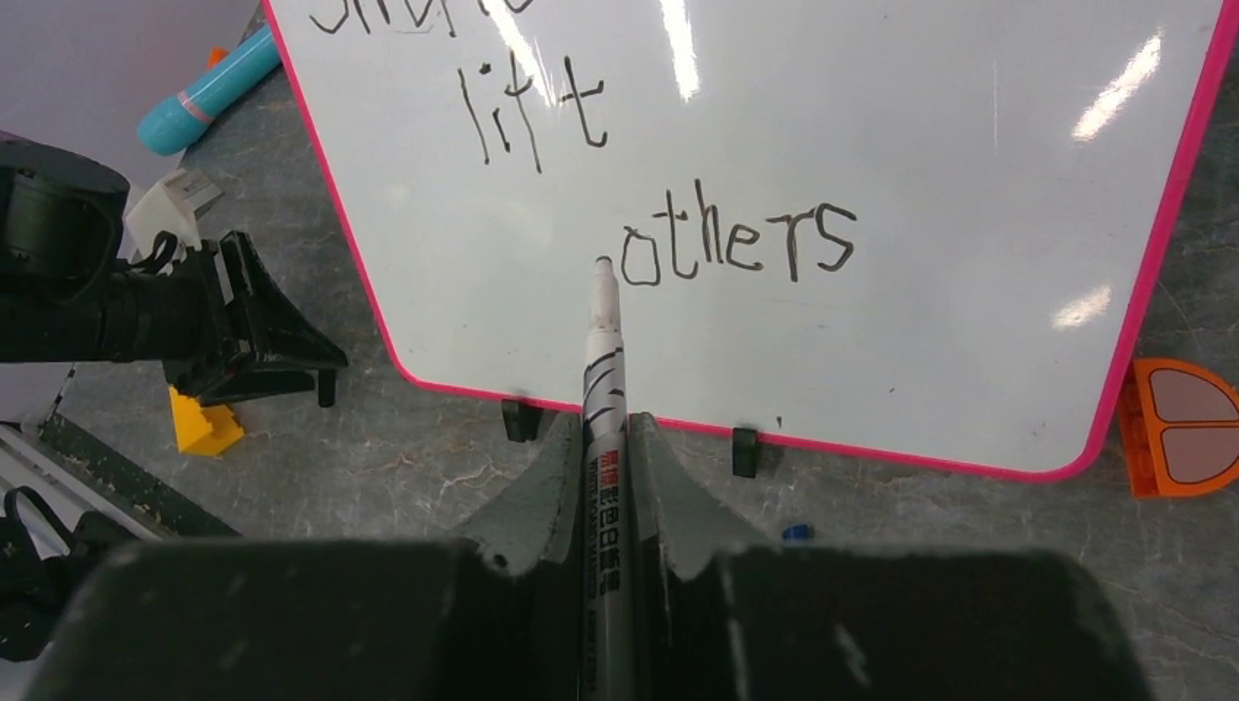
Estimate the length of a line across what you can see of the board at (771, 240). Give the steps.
Physical size ≈ 41.3 cm
Edges: (351, 240), (1166, 240)
Size in pixels = 1166 - 351 = 815 px
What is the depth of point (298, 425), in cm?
51.6
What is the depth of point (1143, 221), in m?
0.229
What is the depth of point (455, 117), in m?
0.328
